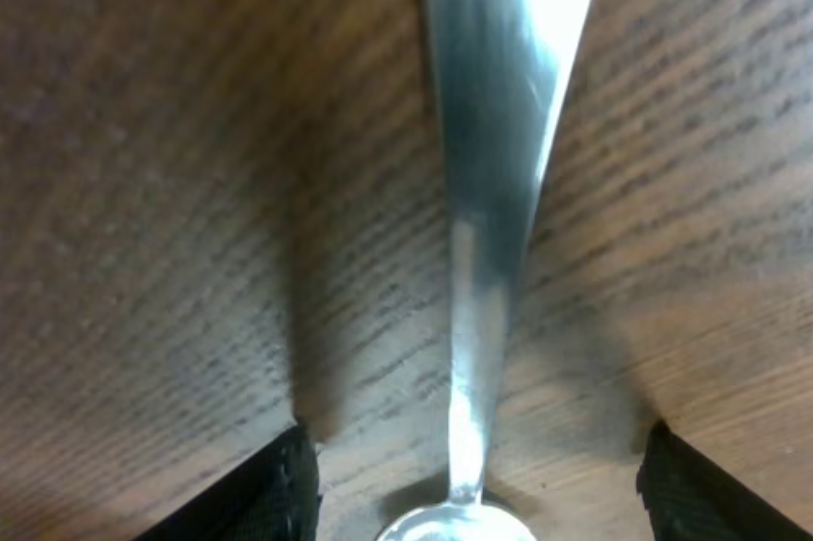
Where is the spoon left-right relative to the gripper fingers, and how far?
0.1 inches right

